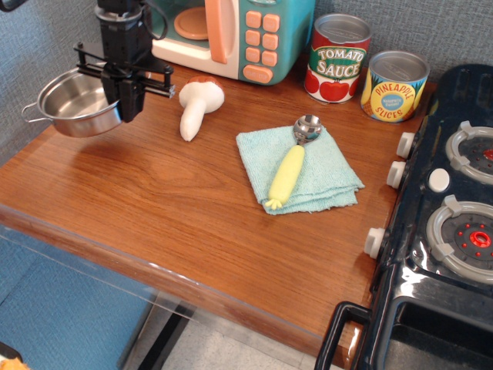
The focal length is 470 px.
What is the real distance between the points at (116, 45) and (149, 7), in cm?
4.8
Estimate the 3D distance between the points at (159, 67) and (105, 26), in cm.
5.8
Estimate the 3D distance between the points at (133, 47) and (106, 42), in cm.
2.4
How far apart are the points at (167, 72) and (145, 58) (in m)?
0.03
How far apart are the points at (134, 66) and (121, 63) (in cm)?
1.3
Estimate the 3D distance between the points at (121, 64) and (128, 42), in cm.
2.6
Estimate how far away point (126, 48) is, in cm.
42.5
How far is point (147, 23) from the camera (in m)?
0.44
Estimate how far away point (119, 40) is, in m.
0.42
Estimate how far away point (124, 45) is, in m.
0.42
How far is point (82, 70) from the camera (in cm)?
47.0
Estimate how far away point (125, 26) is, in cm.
40.7
